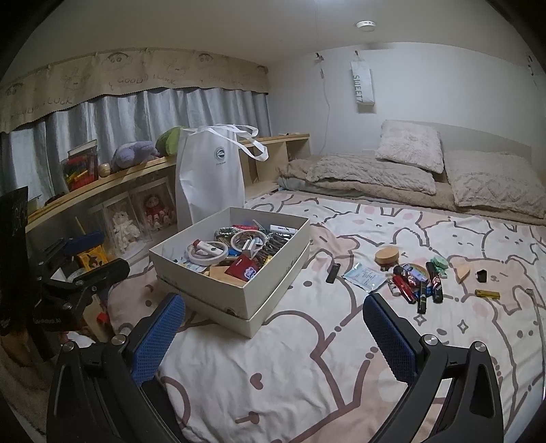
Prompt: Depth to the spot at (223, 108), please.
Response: Somewhere near 113.3 centimetres.

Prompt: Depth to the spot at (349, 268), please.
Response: Somewhere near 50.4 centimetres.

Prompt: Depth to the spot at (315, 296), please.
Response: Somewhere near 43.1 centimetres.

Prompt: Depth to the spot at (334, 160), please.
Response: Somewhere near 103.0 centimetres.

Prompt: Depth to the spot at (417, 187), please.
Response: Somewhere near 80.3 centimetres.

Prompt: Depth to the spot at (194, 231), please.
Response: Somewhere near 52.7 centimetres.

